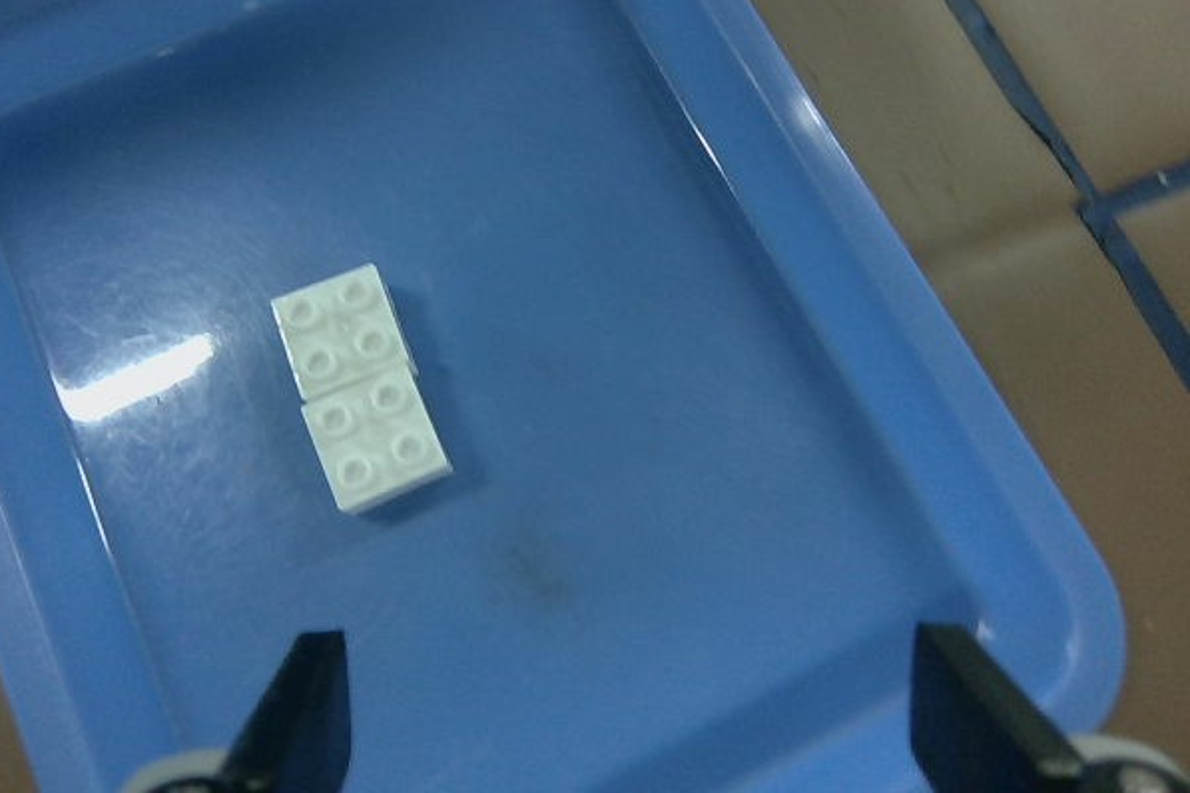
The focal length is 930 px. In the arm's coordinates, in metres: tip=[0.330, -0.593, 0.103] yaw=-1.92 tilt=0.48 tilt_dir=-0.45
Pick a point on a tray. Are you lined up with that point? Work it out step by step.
Tray: at (465, 64)
Spot straight below the gripper: (584, 655)
Gap right in the picture ≈ -0.036 m
Gap up in the picture ≈ 0.188 m
Picture right, in the arm's axes = (cos(yaw), sin(yaw)) = (cos(-1.92), sin(-1.92)) = (-0.342, -0.940)
Picture up, in the arm's axes = (-sin(yaw), cos(yaw)) = (0.940, -0.342)
Move = gap right × picture right + gap up × picture up = -0.036 × (-0.342, -0.940) + 0.188 × (0.940, -0.342) = (0.189, -0.030) m
Target = tip + move = (0.330, -0.593) + (0.189, -0.030) = (0.519, -0.623) m
Distance to move = √(0.189² + (-0.030)²) = 0.191 m
Lined up (within 0.02 m)? 0.191 ≥ 0.02, so no
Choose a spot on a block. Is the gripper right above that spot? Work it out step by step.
Block: at (373, 433)
Spot straight below the gripper: (584, 655)
Gap right in the picture ≈ -0.059 m
Gap up in the picture ≈ 0.059 m
Picture right, in the arm's axes = (cos(yaw), sin(yaw)) = (cos(-1.92), sin(-1.92)) = (-0.342, -0.940)
Picture up, in the arm's axes = (-sin(yaw), cos(yaw)) = (0.940, -0.342)
Move = gap right × picture right + gap up × picture up = -0.059 × (-0.342, -0.940) + 0.059 × (0.940, -0.342) = (0.076, 0.035) m
Target = tip + move = (0.330, -0.593) + (0.076, 0.035) = (0.406, -0.558) m
Distance to move = √(0.076² + 0.035²) = 0.084 m
Lined up (within 0.02 m)? 0.084 ≥ 0.02, so no
